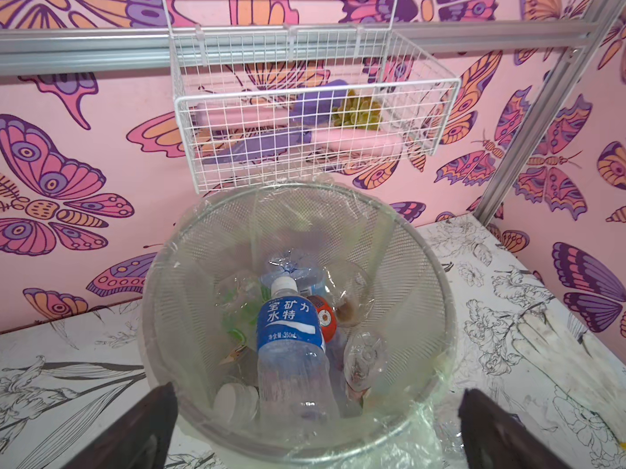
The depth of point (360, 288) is 37.0 centimetres.
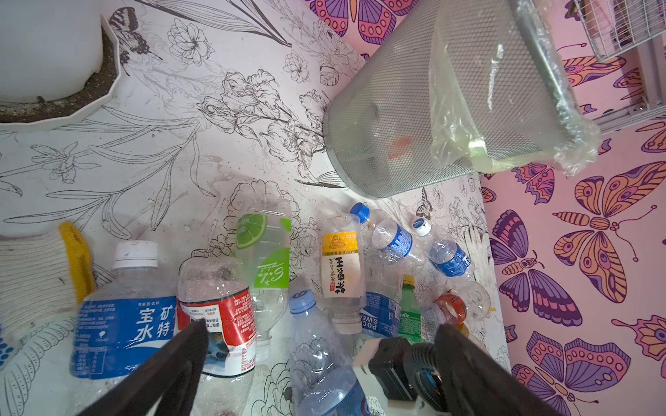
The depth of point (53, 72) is 19.2 centimetres.
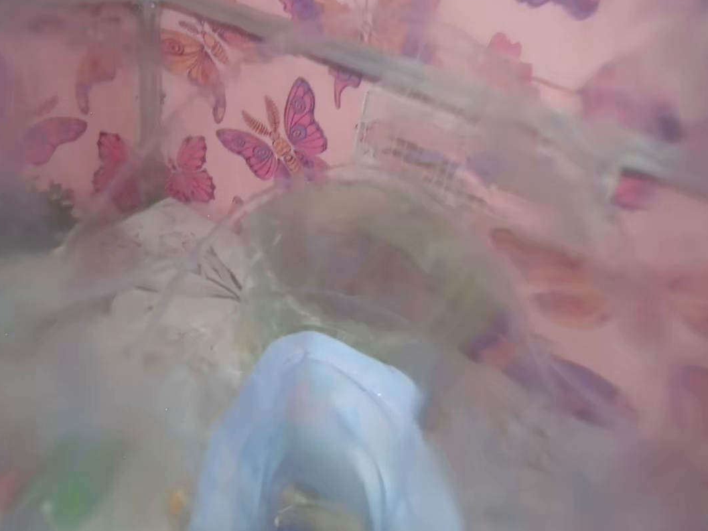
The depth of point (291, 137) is 78.0 centimetres.
